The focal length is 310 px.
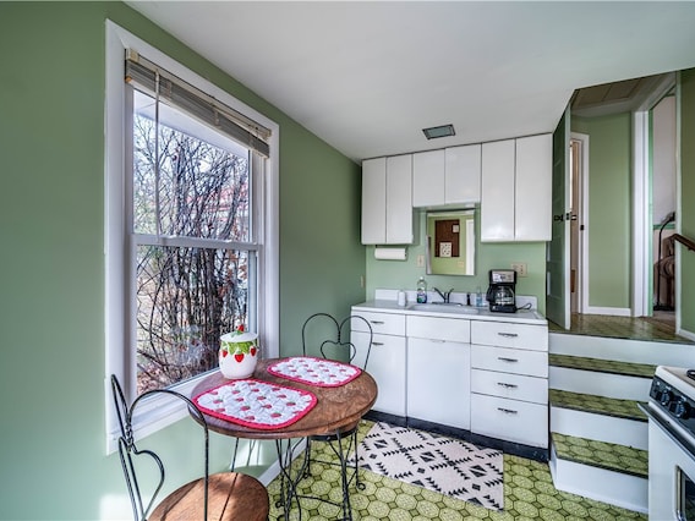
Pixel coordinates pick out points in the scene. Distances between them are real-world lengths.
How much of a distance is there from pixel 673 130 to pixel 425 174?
3.20 metres

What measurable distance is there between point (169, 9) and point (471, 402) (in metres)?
2.91

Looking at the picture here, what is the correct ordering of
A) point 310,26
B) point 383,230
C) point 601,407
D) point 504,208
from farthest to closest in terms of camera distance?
point 383,230, point 504,208, point 601,407, point 310,26

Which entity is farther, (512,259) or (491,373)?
(512,259)

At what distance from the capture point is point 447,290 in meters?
3.02

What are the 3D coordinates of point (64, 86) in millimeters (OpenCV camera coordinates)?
(-938, -577, 1009)

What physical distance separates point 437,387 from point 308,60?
7.94ft

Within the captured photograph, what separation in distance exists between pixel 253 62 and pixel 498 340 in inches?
93.8

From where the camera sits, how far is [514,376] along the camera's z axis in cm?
222

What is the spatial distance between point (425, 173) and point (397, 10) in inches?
68.1

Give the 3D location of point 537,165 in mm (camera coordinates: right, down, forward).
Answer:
(1525, -760, 2458)

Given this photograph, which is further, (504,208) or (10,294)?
(504,208)

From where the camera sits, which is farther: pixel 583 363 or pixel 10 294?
pixel 583 363

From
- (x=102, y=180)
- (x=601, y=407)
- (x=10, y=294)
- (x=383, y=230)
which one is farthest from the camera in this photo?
(x=383, y=230)

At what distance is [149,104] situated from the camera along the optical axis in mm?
1315

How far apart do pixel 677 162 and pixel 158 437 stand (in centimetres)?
375

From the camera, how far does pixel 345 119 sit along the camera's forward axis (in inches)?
88.0

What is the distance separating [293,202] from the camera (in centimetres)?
221

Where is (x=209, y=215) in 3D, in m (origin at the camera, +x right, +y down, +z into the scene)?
(-0.73, -0.24, 1.62)

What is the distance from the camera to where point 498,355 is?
7.46 ft

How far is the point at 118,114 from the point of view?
3.75ft

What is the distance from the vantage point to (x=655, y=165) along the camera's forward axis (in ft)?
12.3

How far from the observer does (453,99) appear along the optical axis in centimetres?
194
